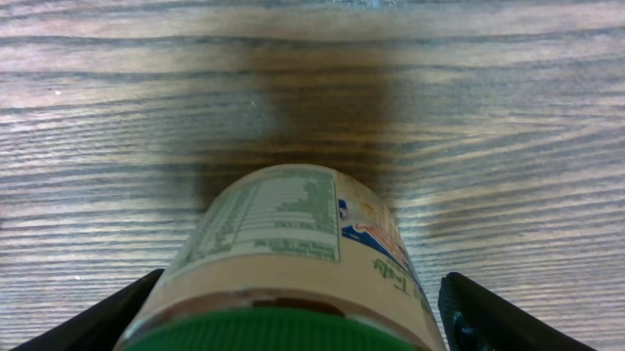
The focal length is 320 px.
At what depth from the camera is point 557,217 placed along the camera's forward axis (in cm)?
10.6

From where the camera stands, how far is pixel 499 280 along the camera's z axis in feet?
0.381

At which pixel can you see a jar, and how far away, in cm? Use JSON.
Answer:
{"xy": [292, 243], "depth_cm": 6.5}

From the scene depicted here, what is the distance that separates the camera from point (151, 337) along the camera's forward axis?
5.2 cm

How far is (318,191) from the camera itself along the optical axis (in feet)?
0.279

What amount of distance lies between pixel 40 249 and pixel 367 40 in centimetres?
13.7

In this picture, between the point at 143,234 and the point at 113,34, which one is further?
the point at 143,234

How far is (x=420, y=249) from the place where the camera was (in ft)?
0.368

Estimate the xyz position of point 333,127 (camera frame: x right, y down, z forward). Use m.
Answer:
(0.007, -0.014, 0.097)

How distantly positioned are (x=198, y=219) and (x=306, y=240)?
0.193 ft

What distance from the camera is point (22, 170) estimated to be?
106 millimetres

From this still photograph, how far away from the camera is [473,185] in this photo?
0.337ft

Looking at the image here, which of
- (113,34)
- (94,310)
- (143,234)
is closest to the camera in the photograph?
(94,310)

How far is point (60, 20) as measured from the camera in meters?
0.088

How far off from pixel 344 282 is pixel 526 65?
8.1cm

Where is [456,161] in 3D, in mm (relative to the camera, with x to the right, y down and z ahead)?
(46, -4, 100)

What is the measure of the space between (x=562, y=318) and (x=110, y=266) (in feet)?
0.576

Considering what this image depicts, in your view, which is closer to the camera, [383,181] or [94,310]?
[94,310]
